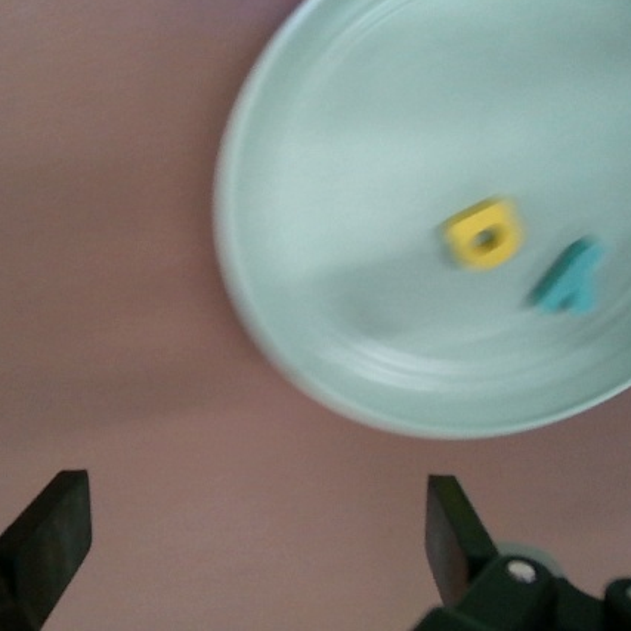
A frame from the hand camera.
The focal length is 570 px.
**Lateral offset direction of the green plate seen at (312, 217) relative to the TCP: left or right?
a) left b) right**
b

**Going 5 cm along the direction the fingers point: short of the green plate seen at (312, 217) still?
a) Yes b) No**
a

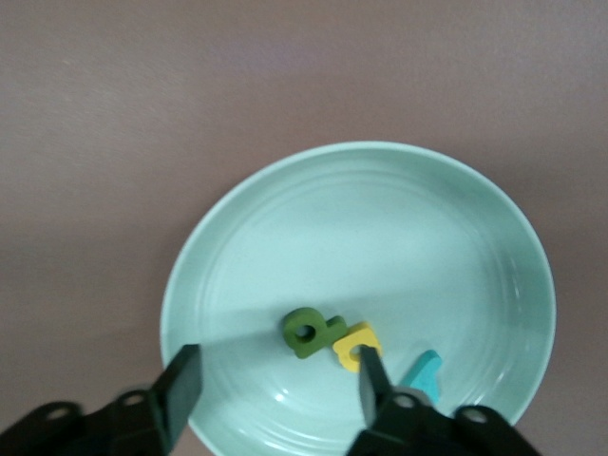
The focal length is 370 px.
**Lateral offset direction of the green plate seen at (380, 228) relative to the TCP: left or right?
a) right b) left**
a

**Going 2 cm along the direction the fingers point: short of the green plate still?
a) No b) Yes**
b

